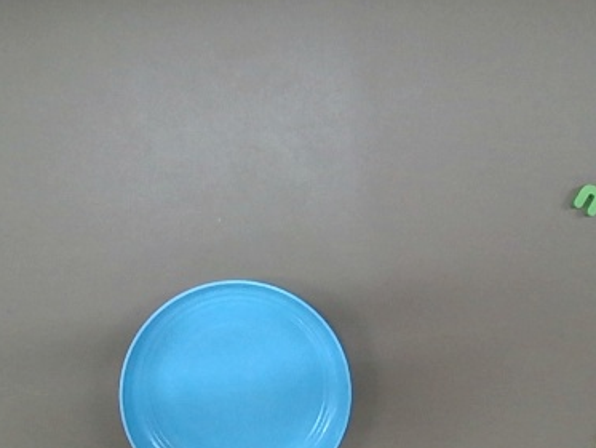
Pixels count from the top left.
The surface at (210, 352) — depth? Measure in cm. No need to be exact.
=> 54 centimeters
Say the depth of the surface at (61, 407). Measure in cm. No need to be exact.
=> 53 centimeters
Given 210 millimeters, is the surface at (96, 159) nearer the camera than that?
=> no
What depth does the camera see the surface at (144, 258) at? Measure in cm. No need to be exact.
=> 54 centimeters
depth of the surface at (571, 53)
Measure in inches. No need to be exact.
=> 22 inches
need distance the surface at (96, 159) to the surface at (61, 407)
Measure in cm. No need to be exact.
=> 22 centimeters
